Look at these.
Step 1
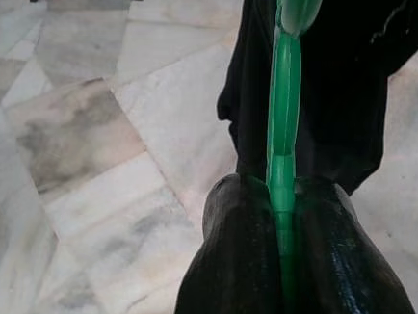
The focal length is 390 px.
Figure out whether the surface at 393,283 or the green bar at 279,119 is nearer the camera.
The surface at 393,283 is the nearer one.

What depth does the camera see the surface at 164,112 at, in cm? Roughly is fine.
Depth: 95 cm.

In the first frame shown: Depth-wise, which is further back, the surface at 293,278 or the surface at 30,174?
The surface at 30,174, it's more distant.

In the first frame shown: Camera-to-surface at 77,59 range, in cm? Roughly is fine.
110 cm or so.

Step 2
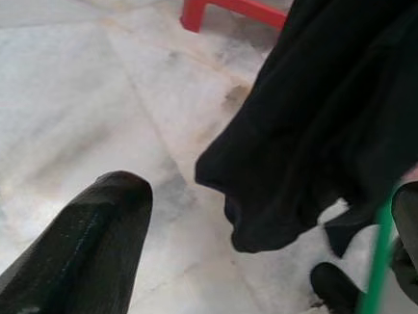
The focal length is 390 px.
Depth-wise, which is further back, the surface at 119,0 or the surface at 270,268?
The surface at 119,0 is more distant.

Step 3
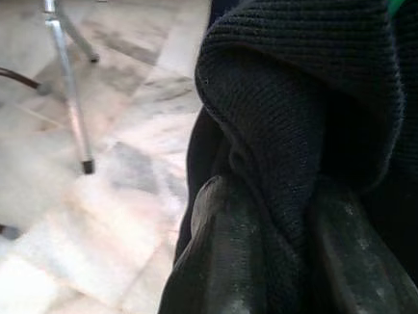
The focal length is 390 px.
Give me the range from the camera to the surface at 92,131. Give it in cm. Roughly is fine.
Depth: 99 cm.

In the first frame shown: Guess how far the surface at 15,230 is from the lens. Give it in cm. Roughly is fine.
Roughly 96 cm.

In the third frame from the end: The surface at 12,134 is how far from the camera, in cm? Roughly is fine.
107 cm.

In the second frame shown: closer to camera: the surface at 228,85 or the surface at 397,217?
I'd say the surface at 397,217.

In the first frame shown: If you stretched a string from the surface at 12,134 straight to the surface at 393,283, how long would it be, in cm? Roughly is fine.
It's about 115 cm.

